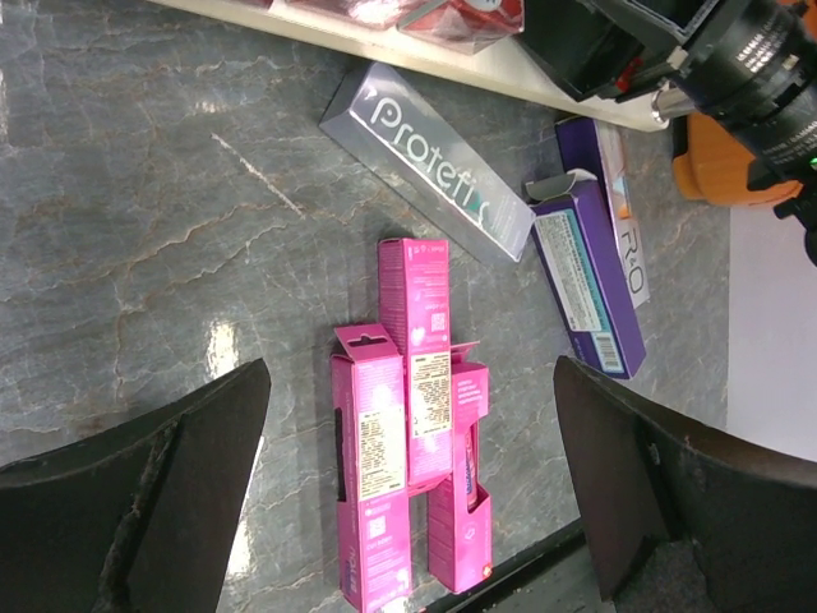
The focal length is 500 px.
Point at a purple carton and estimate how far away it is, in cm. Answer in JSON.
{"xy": [575, 239], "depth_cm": 42.0}
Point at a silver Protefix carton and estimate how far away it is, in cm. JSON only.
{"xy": [375, 118], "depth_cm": 28.9}
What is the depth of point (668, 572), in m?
0.081
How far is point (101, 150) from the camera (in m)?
0.236
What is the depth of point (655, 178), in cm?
58.9
